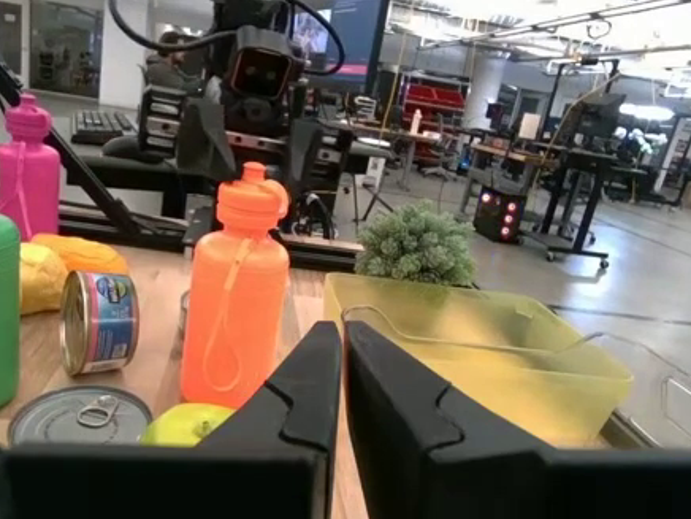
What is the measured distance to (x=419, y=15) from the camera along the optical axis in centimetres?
534.8

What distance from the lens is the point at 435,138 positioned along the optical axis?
547.3 cm

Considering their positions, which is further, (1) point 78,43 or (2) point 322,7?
(1) point 78,43

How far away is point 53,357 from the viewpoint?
1.386ft

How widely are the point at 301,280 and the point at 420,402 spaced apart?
0.663 metres

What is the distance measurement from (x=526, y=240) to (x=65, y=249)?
5010 millimetres

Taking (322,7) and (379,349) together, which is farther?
(322,7)

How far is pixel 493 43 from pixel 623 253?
248.4 cm

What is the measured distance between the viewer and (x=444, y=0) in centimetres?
531.2

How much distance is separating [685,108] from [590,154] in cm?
184.5

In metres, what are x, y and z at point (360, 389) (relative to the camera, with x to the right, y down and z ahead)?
(0.002, 0.022, 0.088)

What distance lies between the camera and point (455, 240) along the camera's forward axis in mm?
602

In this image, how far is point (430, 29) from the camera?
17.733 ft

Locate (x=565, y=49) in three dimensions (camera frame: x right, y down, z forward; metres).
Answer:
(2.237, -2.153, 5.516)

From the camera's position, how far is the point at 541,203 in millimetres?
5427

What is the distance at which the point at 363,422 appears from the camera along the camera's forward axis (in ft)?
0.290

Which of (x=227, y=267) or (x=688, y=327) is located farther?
(x=688, y=327)

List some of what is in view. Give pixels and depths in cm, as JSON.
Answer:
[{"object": "orange bottle", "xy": [236, 289], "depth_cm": 33.9}]
